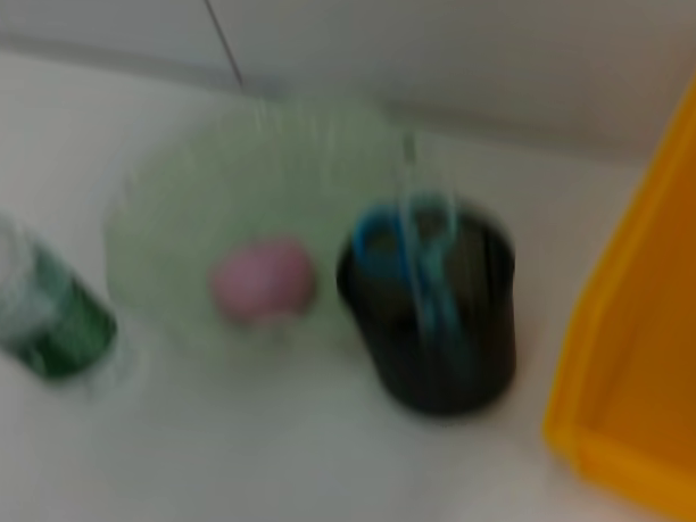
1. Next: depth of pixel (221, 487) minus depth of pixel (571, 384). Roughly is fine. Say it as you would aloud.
nine centimetres
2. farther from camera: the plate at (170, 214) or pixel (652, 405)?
the plate at (170, 214)
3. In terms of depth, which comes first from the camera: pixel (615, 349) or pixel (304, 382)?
pixel (615, 349)
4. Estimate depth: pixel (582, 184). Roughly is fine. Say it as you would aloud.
forty-six centimetres
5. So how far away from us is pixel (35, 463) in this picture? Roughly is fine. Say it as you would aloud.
forty-two centimetres
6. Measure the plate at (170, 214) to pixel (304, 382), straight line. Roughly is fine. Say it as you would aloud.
sixteen centimetres
